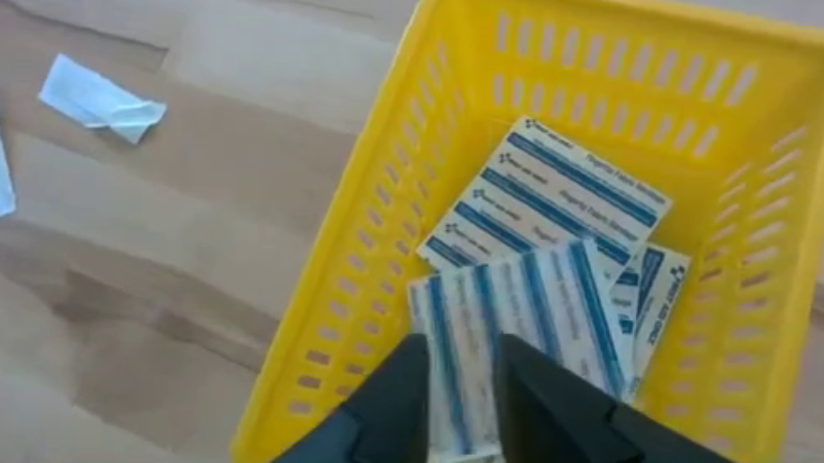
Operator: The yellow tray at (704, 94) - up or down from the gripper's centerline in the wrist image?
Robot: In the camera picture, the vertical way to aim at the yellow tray is up.
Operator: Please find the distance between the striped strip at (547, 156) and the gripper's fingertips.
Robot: The gap from the gripper tips to the striped strip at (547, 156) is around 0.106 m.
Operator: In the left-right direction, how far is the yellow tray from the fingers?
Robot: The sideways correction needed to align the end effector with the yellow tray is 0.073 m right.
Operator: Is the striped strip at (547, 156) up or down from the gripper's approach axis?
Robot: For pointing at the striped strip at (547, 156), the required vertical shift in gripper coordinates is up.
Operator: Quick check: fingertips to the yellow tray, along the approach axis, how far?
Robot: To be level with the yellow tray, the gripper must still advance 0.073 m.
